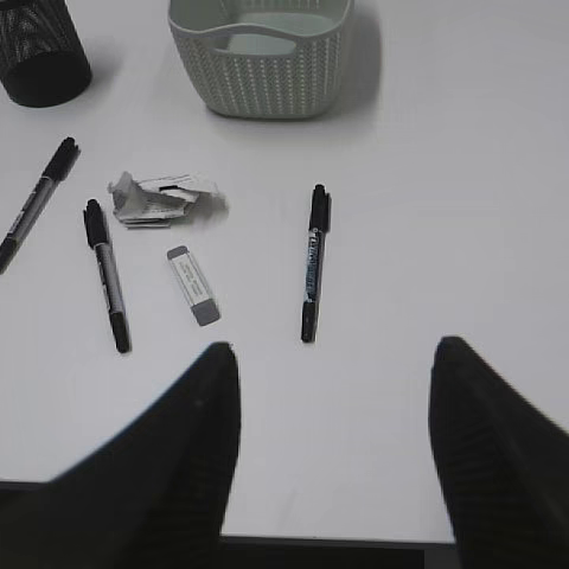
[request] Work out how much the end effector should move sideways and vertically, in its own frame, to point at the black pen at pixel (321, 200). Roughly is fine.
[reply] Move the gripper 7 mm left and 68 mm down.
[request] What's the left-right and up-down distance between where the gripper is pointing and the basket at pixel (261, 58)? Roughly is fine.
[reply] I'd say 52 mm left and 30 mm up.
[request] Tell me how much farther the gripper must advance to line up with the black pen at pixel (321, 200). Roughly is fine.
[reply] I'd say 326 mm.
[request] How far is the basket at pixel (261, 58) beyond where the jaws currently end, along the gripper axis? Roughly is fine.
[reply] Looks like 380 mm.
